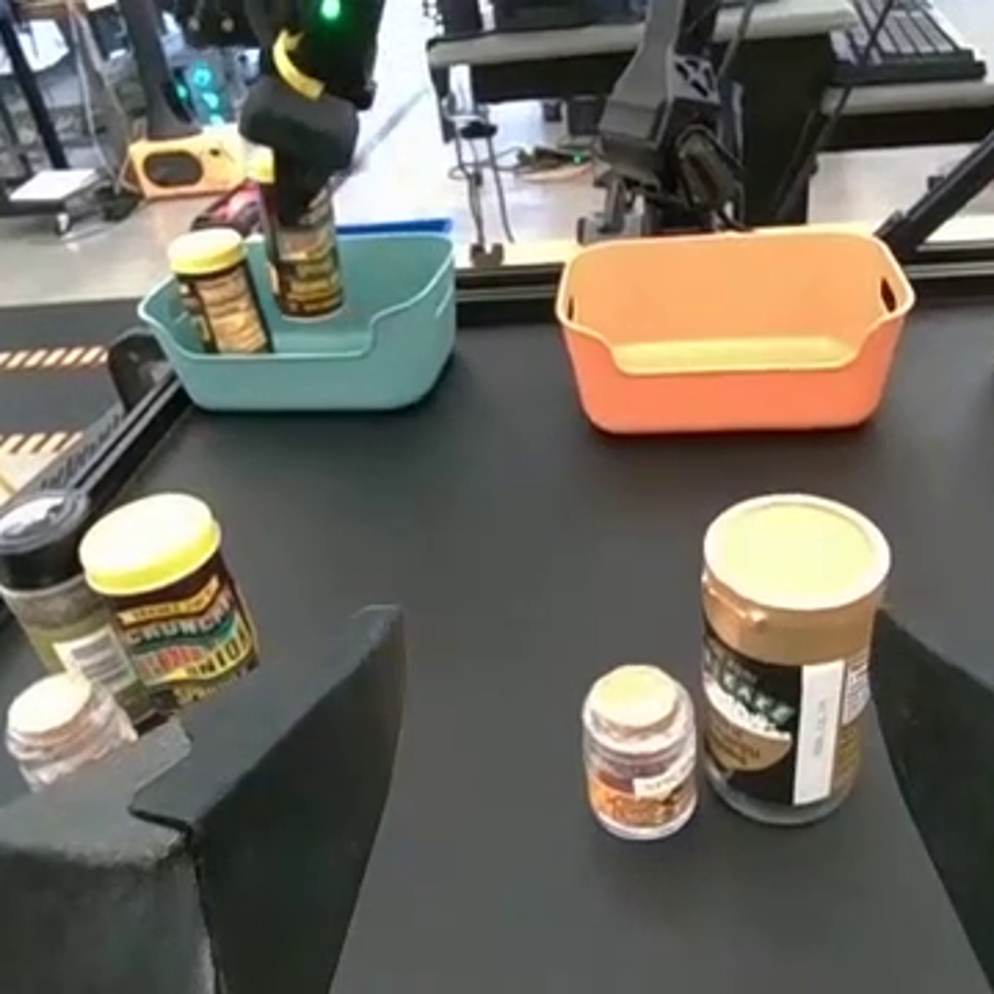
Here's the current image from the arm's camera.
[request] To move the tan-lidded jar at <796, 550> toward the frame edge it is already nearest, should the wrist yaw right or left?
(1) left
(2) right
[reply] (1) left
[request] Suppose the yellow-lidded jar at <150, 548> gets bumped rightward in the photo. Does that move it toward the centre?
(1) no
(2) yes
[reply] (2) yes
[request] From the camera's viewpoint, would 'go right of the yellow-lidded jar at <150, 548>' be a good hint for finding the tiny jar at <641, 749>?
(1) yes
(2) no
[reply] (1) yes
